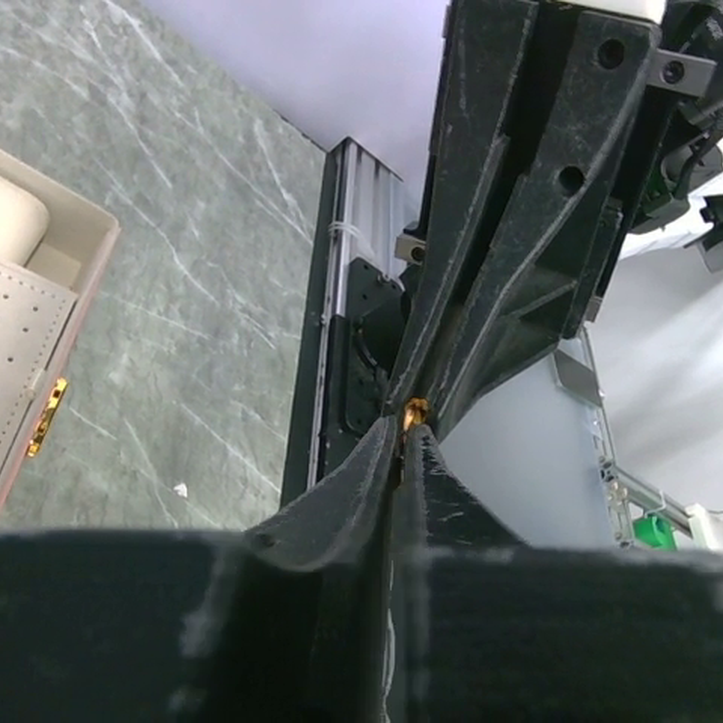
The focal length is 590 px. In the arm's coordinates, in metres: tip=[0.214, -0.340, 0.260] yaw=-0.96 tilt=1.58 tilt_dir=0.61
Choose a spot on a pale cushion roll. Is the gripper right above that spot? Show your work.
Pale cushion roll: at (0, 222)
Going straight down, the gripper lands at: (50, 626)
Error right in the image ≈ -0.108 m
Error up in the image ≈ 0.139 m
Image right, in the arm's axes = (cos(yaw), sin(yaw)) = (cos(-0.96), sin(-0.96)) = (0.574, -0.819)
Image up, in the arm's axes = (-sin(yaw), cos(yaw)) = (0.819, 0.574)
Move = error right × image right + error up × image up = -0.108 × (0.574, -0.819) + 0.139 × (0.819, 0.574) = (0.052, 0.168) m
Target = tip + move = (0.214, -0.340) + (0.052, 0.168) = (0.266, -0.172) m
Length of the move = √(0.052² + 0.168²) = 0.176 m
Lined up (within 0.02 m)? 0.176 ≥ 0.02, so no
